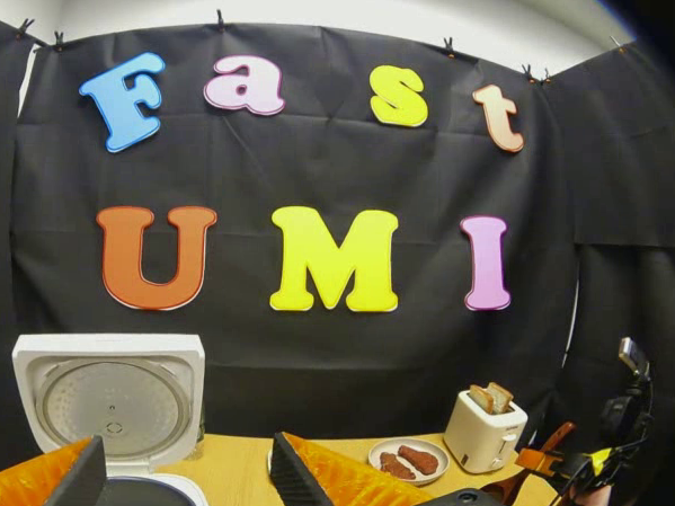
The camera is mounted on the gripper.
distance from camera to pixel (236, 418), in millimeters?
794 millimeters
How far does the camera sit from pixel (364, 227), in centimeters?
91.4 centimeters
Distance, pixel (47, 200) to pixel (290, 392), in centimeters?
86.3 centimeters
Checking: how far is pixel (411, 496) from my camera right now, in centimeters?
9.0 centimeters
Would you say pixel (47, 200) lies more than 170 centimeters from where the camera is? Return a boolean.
false
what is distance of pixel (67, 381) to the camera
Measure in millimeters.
285 millimeters
